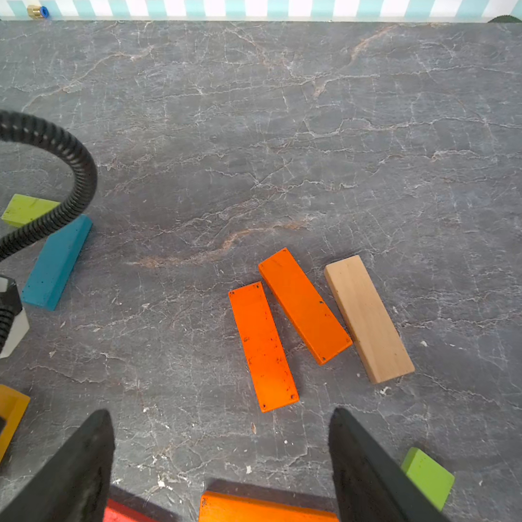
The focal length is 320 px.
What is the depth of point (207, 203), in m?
0.330
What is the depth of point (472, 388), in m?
0.237
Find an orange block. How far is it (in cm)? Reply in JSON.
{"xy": [267, 521], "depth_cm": 20.9}
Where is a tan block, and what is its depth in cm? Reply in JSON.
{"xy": [367, 319], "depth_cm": 25.2}
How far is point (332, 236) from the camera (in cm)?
29.9
